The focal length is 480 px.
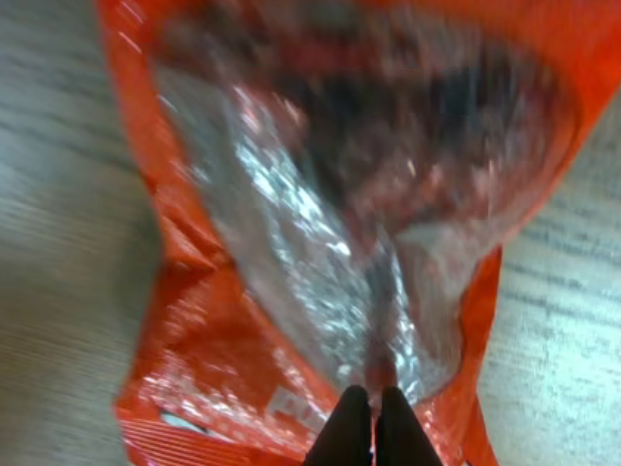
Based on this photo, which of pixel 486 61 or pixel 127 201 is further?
pixel 127 201

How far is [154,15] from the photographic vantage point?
8.6 cm

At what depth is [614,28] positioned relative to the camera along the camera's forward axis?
7.4 centimetres

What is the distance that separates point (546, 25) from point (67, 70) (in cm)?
11.4

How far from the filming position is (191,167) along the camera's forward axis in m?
0.101

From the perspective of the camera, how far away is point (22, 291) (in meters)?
0.168

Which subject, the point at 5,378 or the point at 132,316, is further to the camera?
the point at 5,378

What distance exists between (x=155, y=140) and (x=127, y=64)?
1.5 centimetres

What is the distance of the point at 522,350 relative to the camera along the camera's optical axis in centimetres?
14.1

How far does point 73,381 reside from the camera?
18.6cm

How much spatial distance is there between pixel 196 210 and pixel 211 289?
0.073ft

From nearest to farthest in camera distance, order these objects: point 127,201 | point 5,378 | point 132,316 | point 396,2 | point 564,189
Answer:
point 396,2 → point 564,189 → point 127,201 → point 132,316 → point 5,378

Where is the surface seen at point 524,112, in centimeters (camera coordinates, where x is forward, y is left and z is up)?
(8.0, -3.7, 2.1)

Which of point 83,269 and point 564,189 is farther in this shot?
point 83,269

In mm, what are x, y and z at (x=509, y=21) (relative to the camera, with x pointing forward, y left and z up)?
(74, -32, 34)

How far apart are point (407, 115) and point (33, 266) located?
135 mm

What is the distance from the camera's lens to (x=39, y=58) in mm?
129

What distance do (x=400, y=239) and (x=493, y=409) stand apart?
9.7 centimetres

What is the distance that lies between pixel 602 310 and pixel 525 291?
2.3 centimetres

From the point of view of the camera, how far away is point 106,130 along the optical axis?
0.441 feet

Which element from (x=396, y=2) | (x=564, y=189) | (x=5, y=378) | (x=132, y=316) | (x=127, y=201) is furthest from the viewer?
(x=5, y=378)

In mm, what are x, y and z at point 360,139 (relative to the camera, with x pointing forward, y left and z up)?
(86, -9, 17)

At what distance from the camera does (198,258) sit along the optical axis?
0.121 metres
